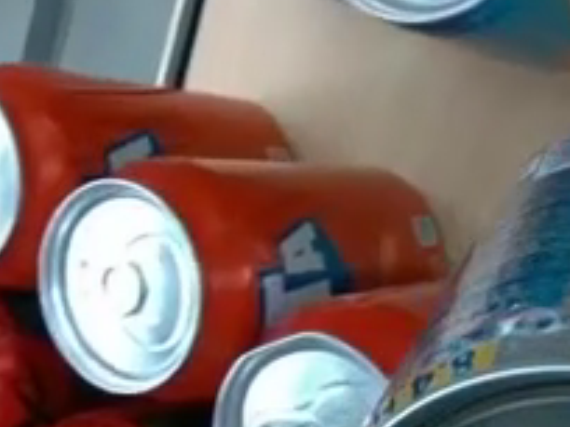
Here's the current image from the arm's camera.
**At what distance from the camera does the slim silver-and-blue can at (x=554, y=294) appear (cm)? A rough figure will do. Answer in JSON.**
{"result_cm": 9}

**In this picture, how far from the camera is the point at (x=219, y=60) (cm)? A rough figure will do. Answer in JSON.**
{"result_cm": 38}

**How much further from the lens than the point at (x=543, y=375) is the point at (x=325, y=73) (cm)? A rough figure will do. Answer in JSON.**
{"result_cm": 27}

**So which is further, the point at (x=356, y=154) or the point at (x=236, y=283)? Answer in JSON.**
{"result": "point at (x=356, y=154)"}

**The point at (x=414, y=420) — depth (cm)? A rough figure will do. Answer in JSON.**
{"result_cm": 8}

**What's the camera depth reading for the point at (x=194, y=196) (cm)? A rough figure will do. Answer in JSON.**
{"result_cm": 24}

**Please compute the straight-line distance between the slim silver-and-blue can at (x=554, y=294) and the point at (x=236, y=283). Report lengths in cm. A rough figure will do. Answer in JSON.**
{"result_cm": 15}

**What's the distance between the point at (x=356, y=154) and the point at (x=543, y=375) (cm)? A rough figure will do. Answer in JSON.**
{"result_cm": 27}

